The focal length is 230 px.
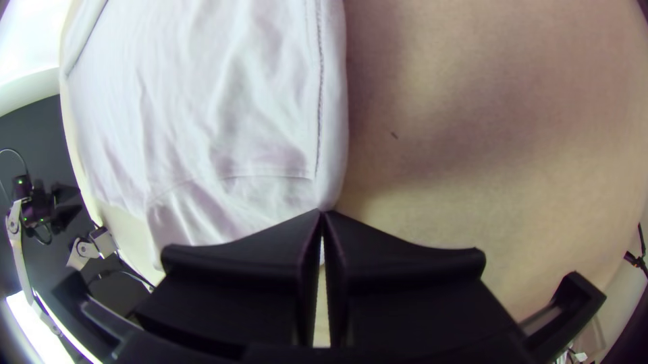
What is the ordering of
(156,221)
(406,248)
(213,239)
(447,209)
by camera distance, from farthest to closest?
(156,221)
(213,239)
(447,209)
(406,248)

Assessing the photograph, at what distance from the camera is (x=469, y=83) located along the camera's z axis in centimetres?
8.5

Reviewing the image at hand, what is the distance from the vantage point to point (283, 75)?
100 mm

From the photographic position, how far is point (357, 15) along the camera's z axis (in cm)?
9.1

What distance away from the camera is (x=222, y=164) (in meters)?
0.135

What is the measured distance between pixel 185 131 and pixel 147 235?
179 mm

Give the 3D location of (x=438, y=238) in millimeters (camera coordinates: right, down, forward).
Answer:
(65, 48, 113)

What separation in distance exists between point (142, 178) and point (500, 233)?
12.25 inches

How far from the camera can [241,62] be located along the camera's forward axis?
0.113 metres

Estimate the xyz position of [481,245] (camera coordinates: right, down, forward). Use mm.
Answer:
(93, 54, 105)

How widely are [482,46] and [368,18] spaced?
5.4 cm

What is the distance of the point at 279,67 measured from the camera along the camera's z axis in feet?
0.336

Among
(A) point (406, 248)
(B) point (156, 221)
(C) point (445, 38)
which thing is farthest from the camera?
(B) point (156, 221)

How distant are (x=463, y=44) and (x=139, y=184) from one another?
30.3 centimetres

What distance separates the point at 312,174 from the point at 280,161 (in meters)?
0.018

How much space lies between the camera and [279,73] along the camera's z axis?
101 mm

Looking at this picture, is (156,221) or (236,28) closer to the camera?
(236,28)

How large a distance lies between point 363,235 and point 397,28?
8.6cm

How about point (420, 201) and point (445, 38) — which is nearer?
point (445, 38)

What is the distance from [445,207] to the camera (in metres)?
0.106

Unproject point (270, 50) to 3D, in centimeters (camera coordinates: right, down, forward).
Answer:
(-2.7, -5.3, 10.7)

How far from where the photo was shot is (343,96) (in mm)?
98

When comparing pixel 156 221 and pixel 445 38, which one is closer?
pixel 445 38
